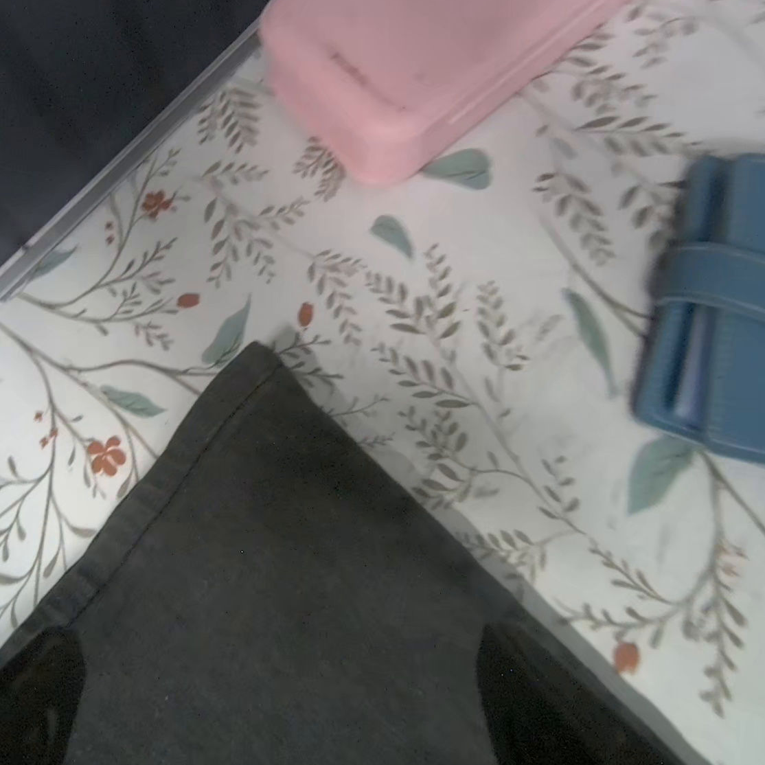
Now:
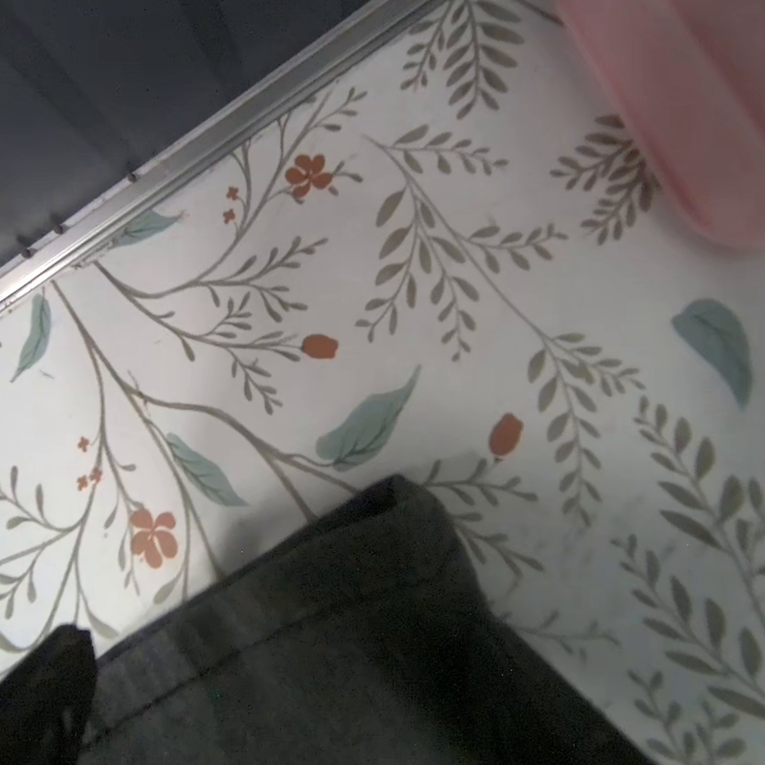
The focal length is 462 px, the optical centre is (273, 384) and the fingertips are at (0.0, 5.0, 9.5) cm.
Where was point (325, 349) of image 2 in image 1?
[192, 300]
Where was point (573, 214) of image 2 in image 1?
[309, 190]
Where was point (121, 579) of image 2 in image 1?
[90, 493]
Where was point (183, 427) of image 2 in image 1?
[111, 378]
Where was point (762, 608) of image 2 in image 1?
[446, 354]
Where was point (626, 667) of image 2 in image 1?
[396, 410]
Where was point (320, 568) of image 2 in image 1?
[212, 404]
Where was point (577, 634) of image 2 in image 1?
[369, 404]
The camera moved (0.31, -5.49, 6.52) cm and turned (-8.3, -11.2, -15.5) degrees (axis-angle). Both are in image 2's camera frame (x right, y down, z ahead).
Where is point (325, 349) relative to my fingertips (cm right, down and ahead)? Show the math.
In image 1: (192, 300)
Lens distortion: small
Corrected for the turn = (192, 300) rotated by (8.3, 11.2, 15.5) degrees = (316, 223)
Parallax in y = 223 − 349 = -126 px
Pixels from centre = 223 − 384 = -161 px
Depth = (focal length × move down − pixels from centre × move ahead) / parallax = (462 × (-5.49) − (-161) × 6.52) / (-126) = (-2536.38 − (-1049.72)) / (-126) = -1486.66 / (-126) = 11.8 cm
Right of the camera = (x − centre x) × depth / focal length = (325 − 273) × 11.8 / 462 = 1.3 cm
Down from the camera = (y − centre y) × depth / focal length = (349 − 384) × 11.8 / 462 = -0.9 cm
Offset = (right, down, depth) − fingertips = (1.3, -0.9, 11.8) − (0.0, 5.0, 9.5) = (1.3, -5.9, 2.3) cm
Between the fingers? no
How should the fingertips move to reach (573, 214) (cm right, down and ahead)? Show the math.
In image 1: (309, 190)
Lens distortion: small
Corrected for the turn = (309, 190) rotated by (8.3, 11.2, 15.5) degrees = (476, 127)
Parallax in x = 476 − 573 = -97 px
Pixels from centre = 476 − 273 = 203 px
Depth = (focal length × move right − pixels from centre × move ahead) / parallax = (462 × 0.31 − 203 × 6.52) / (-97) = (143.22 − 1323.56) / (-97) = -1180.34 / (-97) = 12.2 cm
Right of the camera ≈ 7.9 cm
Down from the camera ≈ -4.2 cm
Offset = (right, down, depth) − fingertips = (7.9, -4.2, 12.2) − (0.0, 5.0, 9.5) = (7.9, -9.2, 2.7) cm
Between the fingers? no
